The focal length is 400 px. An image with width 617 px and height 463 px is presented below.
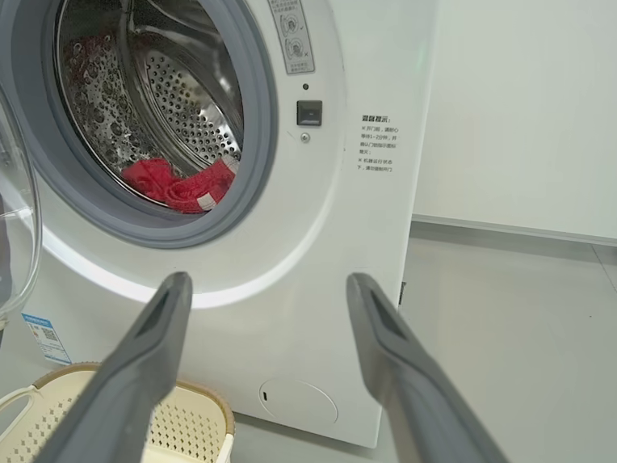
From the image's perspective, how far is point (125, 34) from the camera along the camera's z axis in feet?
2.21

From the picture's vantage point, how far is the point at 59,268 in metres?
0.47

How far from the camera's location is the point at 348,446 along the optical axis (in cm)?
52.4

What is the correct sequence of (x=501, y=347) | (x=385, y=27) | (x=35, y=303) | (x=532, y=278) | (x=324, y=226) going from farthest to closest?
(x=532, y=278) > (x=501, y=347) > (x=35, y=303) > (x=324, y=226) > (x=385, y=27)

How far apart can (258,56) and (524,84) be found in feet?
2.16

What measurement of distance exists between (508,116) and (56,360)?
938 millimetres

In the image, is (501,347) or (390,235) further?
(501,347)

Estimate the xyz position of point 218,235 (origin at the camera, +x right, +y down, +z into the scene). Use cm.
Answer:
(-9.8, 0.3, 41.6)

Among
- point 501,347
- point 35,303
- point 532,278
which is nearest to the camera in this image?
point 35,303

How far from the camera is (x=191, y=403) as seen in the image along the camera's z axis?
1.469 feet

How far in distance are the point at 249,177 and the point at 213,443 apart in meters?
0.33

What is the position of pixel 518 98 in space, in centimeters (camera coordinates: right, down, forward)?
(38.5, -24.6, 82.0)

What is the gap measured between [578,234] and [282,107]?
2.695 feet

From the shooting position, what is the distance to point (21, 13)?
369 mm

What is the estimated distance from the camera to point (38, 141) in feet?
1.41

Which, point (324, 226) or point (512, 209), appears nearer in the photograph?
point (324, 226)

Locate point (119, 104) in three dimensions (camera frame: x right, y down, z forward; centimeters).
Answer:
(-33.0, -22.2, 67.3)

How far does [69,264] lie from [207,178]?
0.21 metres

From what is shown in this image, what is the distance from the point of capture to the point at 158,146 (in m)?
0.73

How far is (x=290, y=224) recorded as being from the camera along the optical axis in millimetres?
390

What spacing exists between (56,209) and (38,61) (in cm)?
16.7

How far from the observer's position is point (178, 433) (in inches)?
18.50

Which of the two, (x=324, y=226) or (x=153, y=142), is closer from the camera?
(x=324, y=226)
